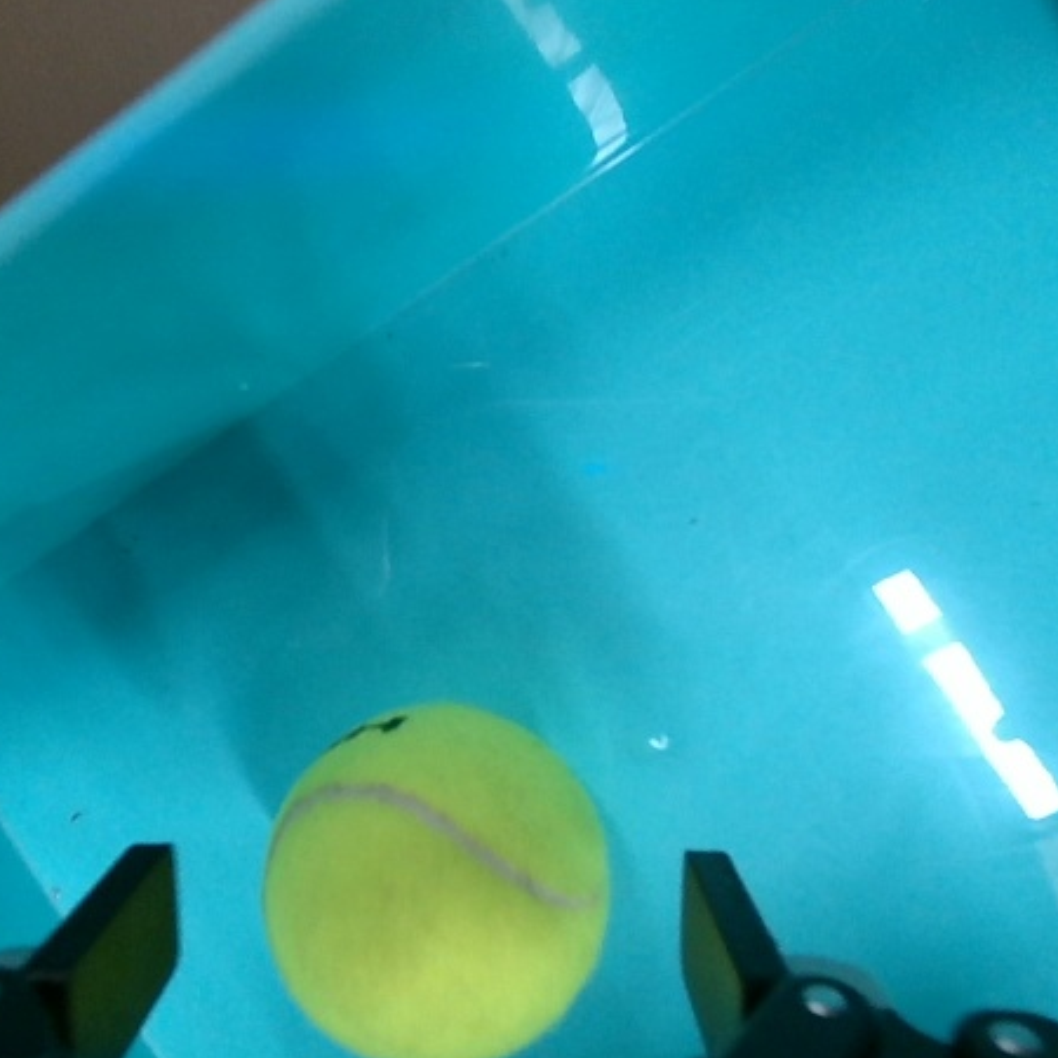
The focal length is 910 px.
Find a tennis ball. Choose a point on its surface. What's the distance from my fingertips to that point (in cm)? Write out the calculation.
Where the fingertips would meet: at (437, 875), depth ≈ 16.4 cm
Tennis ball: at (436, 864), depth ≈ 14.9 cm
Ahead = object depth − fingertip depth = 14.9 − 16.4 = -1.5 cm
Right of the fingertips ≈ 0.1 cm
Down from the fingertips ≈ -0.7 cm
Straight-line distance = √(ahead² + right² + down²) = √((-1.5)² + 0.1² + (-0.7)²) = 1.7 cm
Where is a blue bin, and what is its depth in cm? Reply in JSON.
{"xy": [708, 377], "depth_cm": 18.4}
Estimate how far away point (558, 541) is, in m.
0.194
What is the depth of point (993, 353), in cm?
17.7
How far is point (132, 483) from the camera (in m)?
0.198
